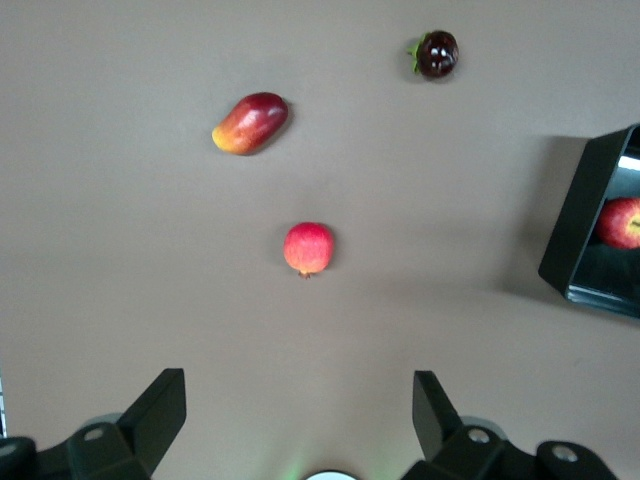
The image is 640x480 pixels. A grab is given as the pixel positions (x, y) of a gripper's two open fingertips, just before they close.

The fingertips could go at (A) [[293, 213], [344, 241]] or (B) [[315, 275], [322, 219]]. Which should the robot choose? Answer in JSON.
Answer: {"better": "B", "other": "slips"}

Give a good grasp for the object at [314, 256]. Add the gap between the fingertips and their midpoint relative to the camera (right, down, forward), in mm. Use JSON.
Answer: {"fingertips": [[284, 231], [333, 262]], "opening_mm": 90, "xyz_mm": [-22, 4, 601]}

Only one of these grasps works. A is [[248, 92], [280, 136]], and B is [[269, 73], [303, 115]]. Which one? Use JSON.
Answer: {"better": "A", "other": "slips"}

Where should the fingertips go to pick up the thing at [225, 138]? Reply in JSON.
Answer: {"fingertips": [[233, 103], [271, 146]]}

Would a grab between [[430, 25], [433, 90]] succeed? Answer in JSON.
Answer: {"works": true}

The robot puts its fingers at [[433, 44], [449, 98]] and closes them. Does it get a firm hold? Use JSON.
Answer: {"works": false, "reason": "finger_hits_object"}

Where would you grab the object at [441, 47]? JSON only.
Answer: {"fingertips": [[409, 41], [456, 74]]}

